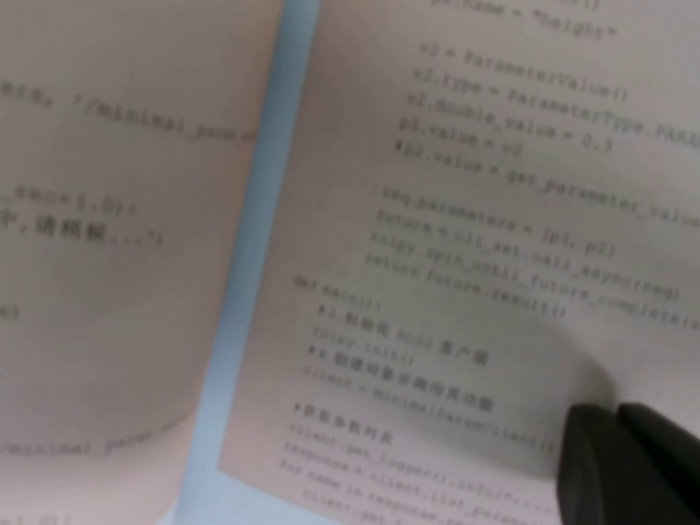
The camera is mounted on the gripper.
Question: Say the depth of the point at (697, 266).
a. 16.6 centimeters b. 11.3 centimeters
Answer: b. 11.3 centimeters

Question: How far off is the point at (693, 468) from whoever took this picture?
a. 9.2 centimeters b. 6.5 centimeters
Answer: a. 9.2 centimeters

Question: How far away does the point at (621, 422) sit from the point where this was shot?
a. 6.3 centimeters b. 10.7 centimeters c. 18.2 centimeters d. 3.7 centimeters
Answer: b. 10.7 centimeters

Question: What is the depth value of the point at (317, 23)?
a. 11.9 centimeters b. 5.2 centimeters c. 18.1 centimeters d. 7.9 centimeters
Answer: a. 11.9 centimeters

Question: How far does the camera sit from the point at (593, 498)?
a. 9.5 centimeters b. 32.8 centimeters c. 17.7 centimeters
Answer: a. 9.5 centimeters

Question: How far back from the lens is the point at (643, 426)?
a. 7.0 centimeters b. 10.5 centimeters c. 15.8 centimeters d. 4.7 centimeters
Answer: b. 10.5 centimeters

